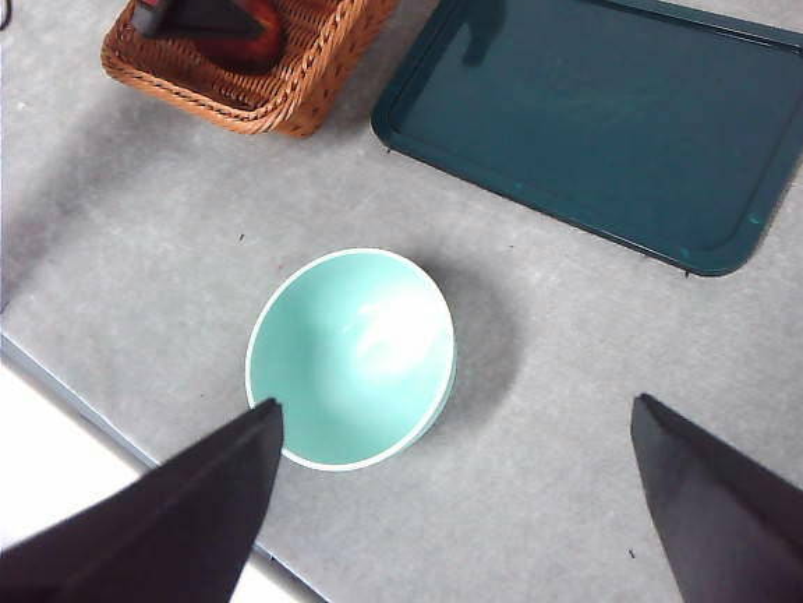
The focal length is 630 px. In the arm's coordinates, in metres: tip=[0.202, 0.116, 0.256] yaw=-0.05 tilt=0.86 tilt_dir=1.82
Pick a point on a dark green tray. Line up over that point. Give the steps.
Dark green tray: at (648, 122)
Where the gripper would land: (598, 509)
Error right in the image ≈ 0.052 m
Error up in the image ≈ 0.223 m
Image right, in the arm's axes = (cos(yaw), sin(yaw)) = (cos(-0.05), sin(-0.05)) = (0.999, -0.050)
Image up, in the arm's axes = (-sin(yaw), cos(yaw)) = (0.050, 0.999)
Move = error right * image right + error up * image up = 0.052 * (0.999, -0.050) + 0.223 * (0.050, 0.999) = (0.063, 0.220) m
New position = tip + move = (0.202, 0.116) + (0.063, 0.220) = (0.265, 0.336) m
Distance to move = sqrt(0.063^2 + 0.220^2) = 0.229 m
Lined up before the move (within 0.02 m)? 0.229 >= 0.02, so no
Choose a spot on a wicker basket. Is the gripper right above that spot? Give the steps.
Wicker basket: at (289, 99)
Where the gripper would land: (598, 509)
Error right in the image ≈ -0.165 m
Error up in the image ≈ 0.241 m
Image right, in the arm's axes = (cos(yaw), sin(yaw)) = (cos(-0.05), sin(-0.05)) = (0.999, -0.050)
Image up, in the arm's axes = (-sin(yaw), cos(yaw)) = (0.050, 0.999)
Move = error right * image right + error up * image up = -0.165 * (0.999, -0.050) + 0.241 * (0.050, 0.999) = (-0.153, 0.249) m
New position = tip + move = (0.202, 0.116) + (-0.153, 0.249) = (0.049, 0.365) m
Distance to move = sqrt((-0.153)^2 + 0.249^2) = 0.292 m
Lined up (within 0.02 m)? 0.292 >= 0.02, so no
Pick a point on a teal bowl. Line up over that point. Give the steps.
Teal bowl: at (352, 348)
Where the gripper would land: (598, 509)
Error right in the image ≈ -0.142 m
Error up in the image ≈ 0.094 m
Image right, in the arm's axes = (cos(yaw), sin(yaw)) = (cos(-0.05), sin(-0.05)) = (0.999, -0.050)
Image up, in the arm's axes = (-sin(yaw), cos(yaw)) = (0.050, 0.999)
Move = error right * image right + error up * image up = -0.142 * (0.999, -0.050) + 0.094 * (0.050, 0.999) = (-0.137, 0.101) m
New position = tip + move = (0.202, 0.116) + (-0.137, 0.101) = (0.065, 0.217) m
Distance to move = sqrt((-0.137)^2 + 0.101^2) = 0.170 m
Lined up before the move (within 0.02 m)? 0.170 >= 0.02, so no
